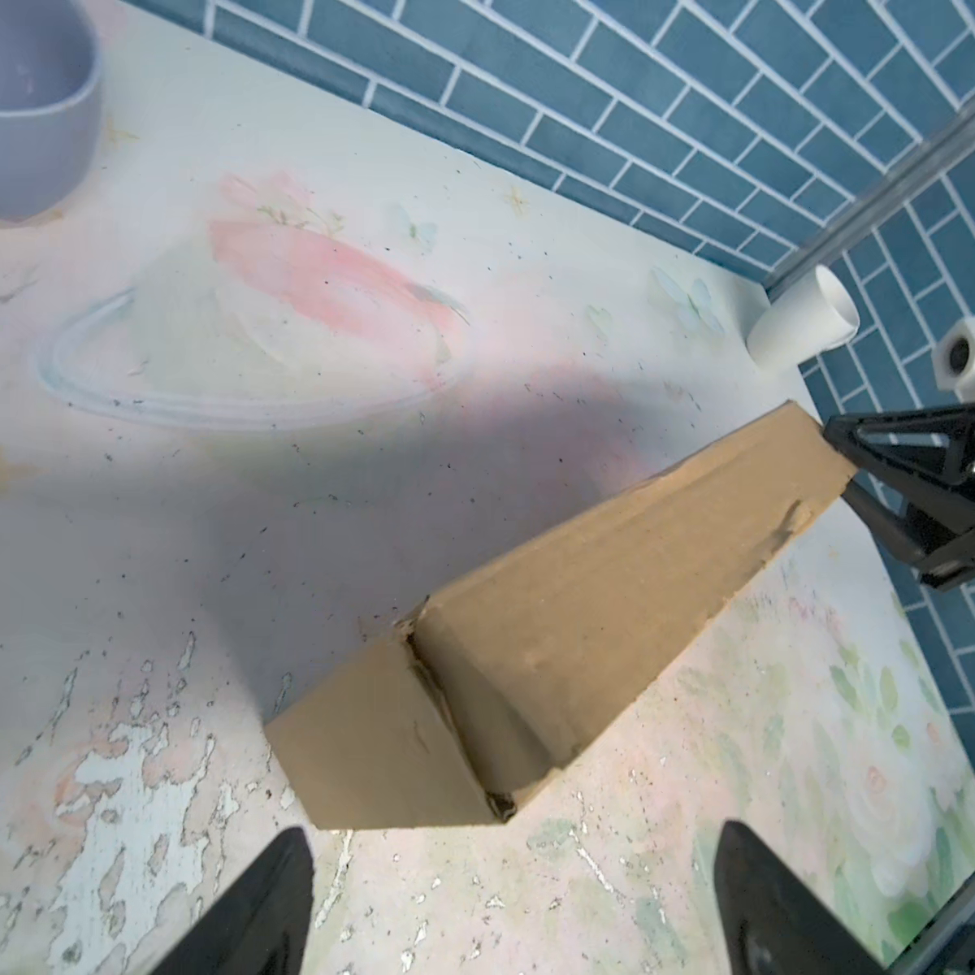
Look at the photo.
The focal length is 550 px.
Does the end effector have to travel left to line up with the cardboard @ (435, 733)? Yep.
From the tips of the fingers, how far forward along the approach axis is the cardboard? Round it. 4 cm.
